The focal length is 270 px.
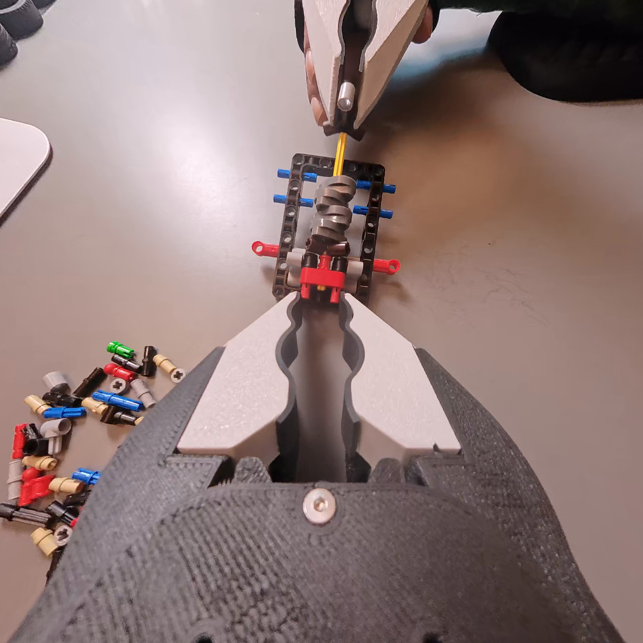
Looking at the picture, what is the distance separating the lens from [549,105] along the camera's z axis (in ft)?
0.77

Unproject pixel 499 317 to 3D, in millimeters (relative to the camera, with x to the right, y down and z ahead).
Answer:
(110, -3, 166)

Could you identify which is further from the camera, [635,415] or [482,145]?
[482,145]

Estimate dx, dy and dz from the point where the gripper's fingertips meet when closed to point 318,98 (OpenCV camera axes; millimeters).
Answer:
(-2, -125, 16)

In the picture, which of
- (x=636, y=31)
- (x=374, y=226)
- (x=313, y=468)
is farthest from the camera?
(x=636, y=31)

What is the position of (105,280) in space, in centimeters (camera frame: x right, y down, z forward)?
(-13.0, -2.5, 16.2)

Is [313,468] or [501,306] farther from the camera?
[501,306]

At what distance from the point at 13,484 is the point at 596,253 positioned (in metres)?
0.35

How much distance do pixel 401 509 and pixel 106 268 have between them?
0.20 metres

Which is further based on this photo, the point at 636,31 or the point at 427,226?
the point at 636,31

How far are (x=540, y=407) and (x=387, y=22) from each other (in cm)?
21.1

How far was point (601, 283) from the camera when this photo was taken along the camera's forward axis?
0.18m

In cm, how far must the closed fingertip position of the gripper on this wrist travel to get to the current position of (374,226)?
5.1

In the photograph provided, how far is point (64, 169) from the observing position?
0.19 metres

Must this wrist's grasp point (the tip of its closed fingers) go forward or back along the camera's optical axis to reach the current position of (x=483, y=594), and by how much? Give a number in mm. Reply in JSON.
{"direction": "back", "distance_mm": 112}

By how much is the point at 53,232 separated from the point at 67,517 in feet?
0.53

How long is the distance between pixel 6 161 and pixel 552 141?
0.41 meters

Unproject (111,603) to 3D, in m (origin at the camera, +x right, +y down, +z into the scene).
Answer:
(-0.031, 0.041, 0.039)

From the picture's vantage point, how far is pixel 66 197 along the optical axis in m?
0.18

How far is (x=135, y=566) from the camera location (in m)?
0.04

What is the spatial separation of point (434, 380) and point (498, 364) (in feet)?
0.33

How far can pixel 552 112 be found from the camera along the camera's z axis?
0.764 feet

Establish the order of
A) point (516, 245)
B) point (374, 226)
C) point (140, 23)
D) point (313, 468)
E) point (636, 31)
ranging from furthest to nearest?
point (140, 23)
point (636, 31)
point (516, 245)
point (374, 226)
point (313, 468)

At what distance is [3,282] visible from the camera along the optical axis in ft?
0.52

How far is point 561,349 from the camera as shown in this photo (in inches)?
6.33

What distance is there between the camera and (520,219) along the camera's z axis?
193mm

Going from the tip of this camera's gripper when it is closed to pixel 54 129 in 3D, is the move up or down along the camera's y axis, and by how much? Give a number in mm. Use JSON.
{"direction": "up", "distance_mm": 127}
